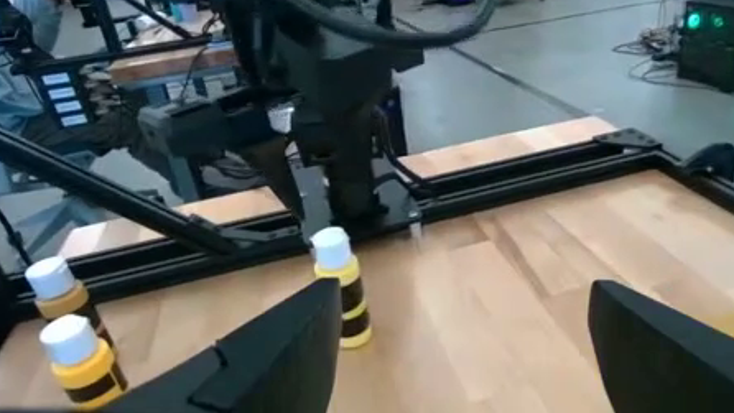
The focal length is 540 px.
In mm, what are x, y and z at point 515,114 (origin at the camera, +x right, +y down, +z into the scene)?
(891, -549, 3118)

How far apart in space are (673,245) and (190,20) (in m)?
1.993

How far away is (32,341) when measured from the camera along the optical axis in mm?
520

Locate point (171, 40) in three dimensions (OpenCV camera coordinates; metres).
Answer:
(-0.637, -0.548, 1.836)

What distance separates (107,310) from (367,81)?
392mm

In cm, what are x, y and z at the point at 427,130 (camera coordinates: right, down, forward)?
(35.7, -44.2, 311.2)

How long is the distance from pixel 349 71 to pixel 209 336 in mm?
299

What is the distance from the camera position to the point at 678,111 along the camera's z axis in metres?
2.831

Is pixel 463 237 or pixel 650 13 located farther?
pixel 650 13

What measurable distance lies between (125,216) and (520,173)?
0.433 metres

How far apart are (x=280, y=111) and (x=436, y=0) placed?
19.519 feet

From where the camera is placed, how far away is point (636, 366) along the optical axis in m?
0.083

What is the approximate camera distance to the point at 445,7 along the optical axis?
18.638 ft

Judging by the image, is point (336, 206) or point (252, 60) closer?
point (252, 60)

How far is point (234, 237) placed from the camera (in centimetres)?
56.4

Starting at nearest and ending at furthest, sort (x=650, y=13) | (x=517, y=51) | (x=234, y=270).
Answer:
1. (x=234, y=270)
2. (x=517, y=51)
3. (x=650, y=13)

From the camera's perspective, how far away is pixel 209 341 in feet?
1.566

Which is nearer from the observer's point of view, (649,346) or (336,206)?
(649,346)

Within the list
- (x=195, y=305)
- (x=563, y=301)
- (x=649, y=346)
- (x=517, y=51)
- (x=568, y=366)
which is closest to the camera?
(x=649, y=346)

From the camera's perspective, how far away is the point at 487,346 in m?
0.412

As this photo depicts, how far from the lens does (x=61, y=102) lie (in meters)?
1.756

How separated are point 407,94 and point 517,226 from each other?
3.276 m

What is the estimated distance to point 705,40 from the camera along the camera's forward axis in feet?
10.108
